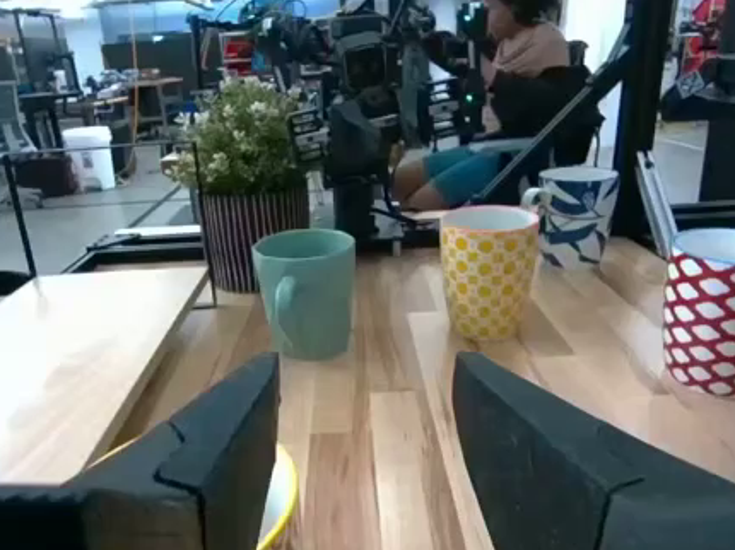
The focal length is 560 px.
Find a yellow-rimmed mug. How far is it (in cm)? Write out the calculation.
Position in the image: (488, 233)
Edges: (443, 273), (532, 273)
Size in pixels = 532 − 443 = 89 px
True size ≈ 7.5 cm
Depth = focal length × true size / size in pixels = 560 × 7.5 / 89 = 47.2 cm
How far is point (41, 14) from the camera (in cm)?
427.2
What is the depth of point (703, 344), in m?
0.391
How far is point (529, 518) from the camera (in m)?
0.077
